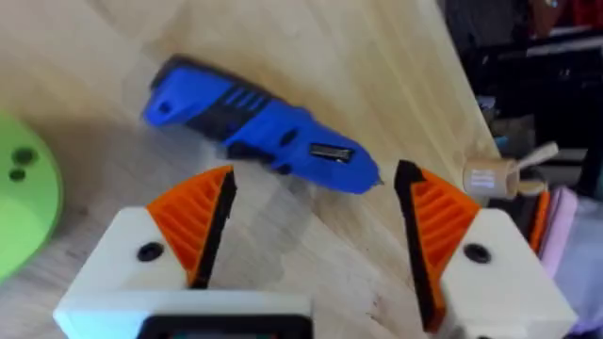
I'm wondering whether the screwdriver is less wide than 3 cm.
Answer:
No
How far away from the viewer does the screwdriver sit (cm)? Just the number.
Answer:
23.2
